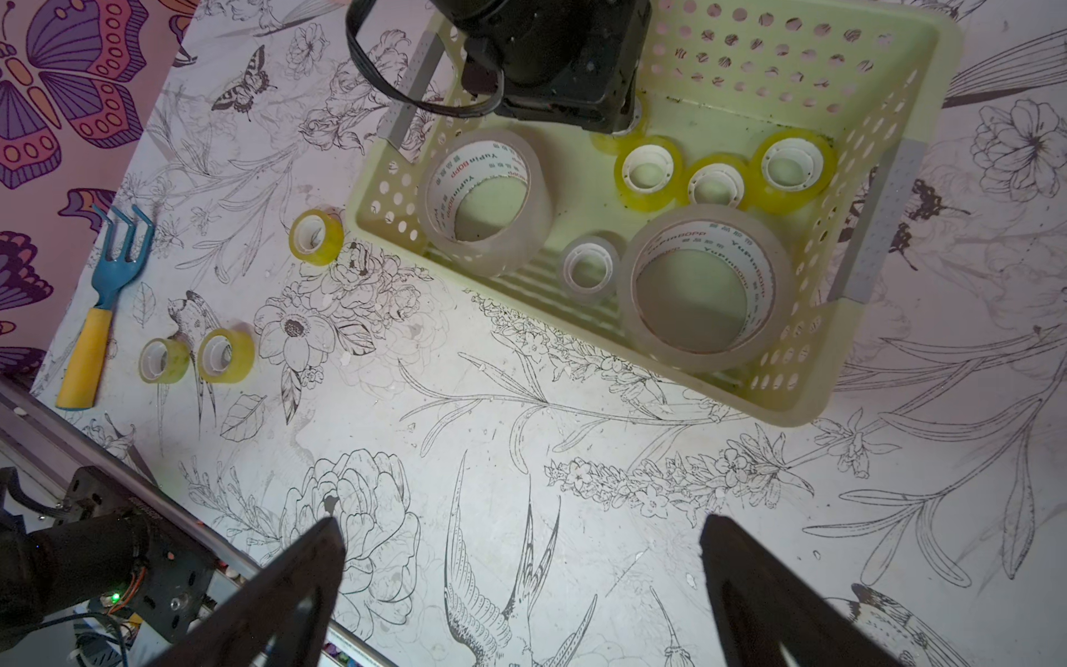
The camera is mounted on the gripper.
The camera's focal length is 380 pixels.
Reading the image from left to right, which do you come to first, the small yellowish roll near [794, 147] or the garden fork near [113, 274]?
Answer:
the garden fork
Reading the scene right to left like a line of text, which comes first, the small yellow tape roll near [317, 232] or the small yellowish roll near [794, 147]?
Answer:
the small yellowish roll
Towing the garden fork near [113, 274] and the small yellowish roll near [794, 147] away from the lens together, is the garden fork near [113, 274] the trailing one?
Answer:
no
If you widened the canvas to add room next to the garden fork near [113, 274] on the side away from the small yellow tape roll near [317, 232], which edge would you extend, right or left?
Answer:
left
